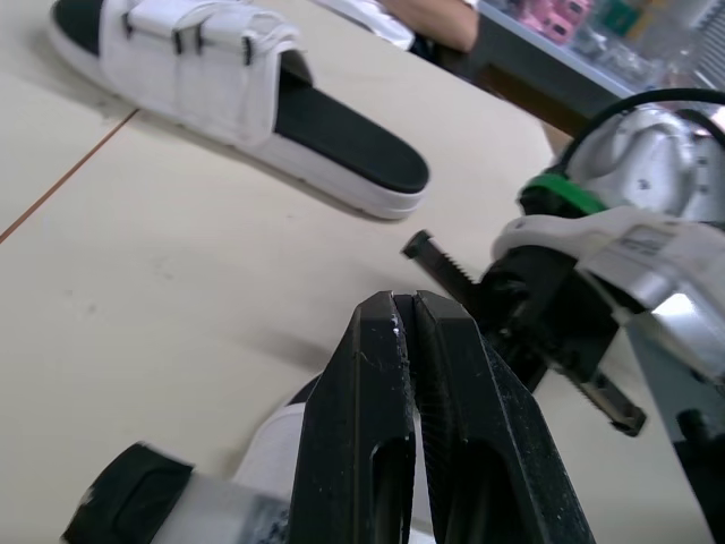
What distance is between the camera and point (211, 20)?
0.238 metres

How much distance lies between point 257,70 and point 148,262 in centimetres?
12.4

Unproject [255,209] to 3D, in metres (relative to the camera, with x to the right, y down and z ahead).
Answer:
(-0.062, -0.036, 0.258)

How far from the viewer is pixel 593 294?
16.9cm

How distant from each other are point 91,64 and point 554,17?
1.447 metres

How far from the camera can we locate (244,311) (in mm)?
210

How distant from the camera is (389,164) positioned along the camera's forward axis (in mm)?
304

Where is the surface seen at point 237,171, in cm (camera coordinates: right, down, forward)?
(-7.7, -6.1, 27.2)

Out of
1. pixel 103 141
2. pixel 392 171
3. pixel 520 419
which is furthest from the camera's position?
pixel 392 171

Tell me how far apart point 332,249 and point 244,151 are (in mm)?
86

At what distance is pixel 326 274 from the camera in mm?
250

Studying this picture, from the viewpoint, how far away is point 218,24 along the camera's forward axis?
0.782 ft

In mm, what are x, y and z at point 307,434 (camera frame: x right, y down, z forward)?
(-8, 23, 62)

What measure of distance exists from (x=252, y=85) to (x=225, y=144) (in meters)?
0.042

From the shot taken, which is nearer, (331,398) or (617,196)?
(331,398)

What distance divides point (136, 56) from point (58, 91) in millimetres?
50

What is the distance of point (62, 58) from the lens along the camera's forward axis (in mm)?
266

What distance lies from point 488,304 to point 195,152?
0.192 meters

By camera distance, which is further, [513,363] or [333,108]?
[333,108]

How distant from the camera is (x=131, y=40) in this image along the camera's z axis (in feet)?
0.786

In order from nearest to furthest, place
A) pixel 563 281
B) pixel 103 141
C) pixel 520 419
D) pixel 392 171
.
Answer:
pixel 520 419 → pixel 563 281 → pixel 103 141 → pixel 392 171

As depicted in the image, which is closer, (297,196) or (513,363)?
(513,363)

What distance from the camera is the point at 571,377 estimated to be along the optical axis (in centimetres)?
16.9
